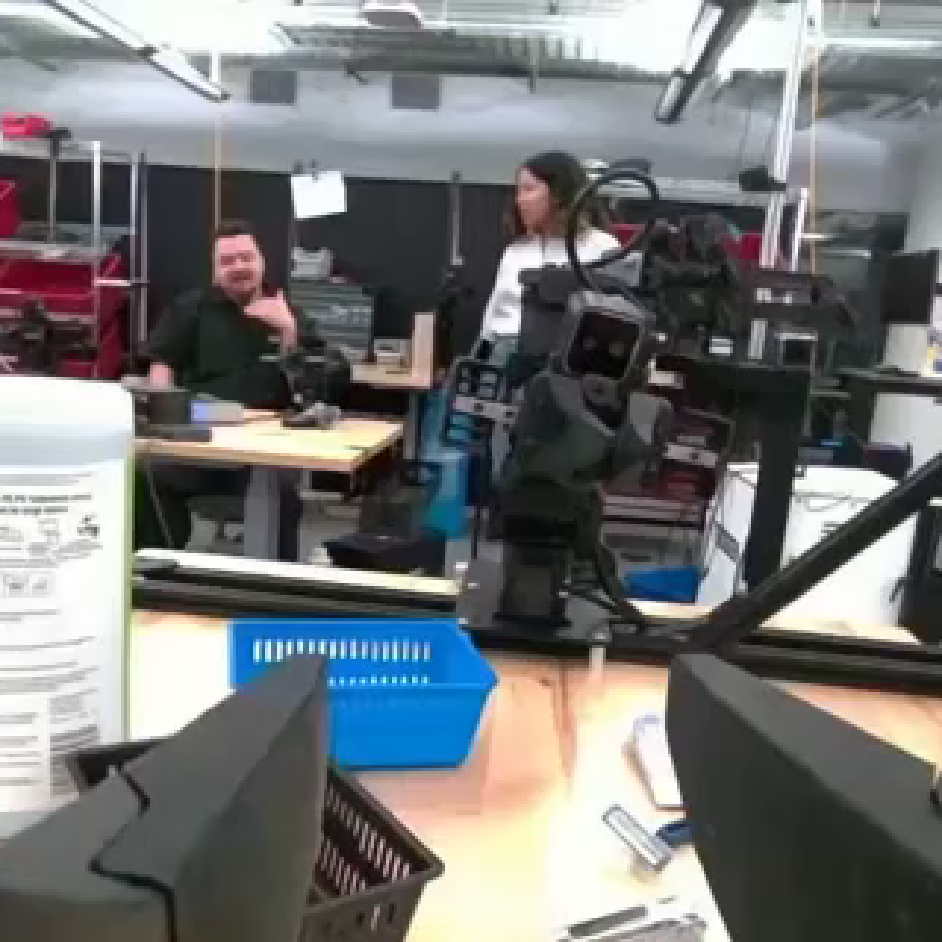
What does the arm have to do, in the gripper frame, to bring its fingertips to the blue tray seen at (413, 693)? left: 1.4 cm, down: 21.0 cm, forward: 38.0 cm
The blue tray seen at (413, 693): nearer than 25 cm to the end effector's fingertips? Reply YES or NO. NO
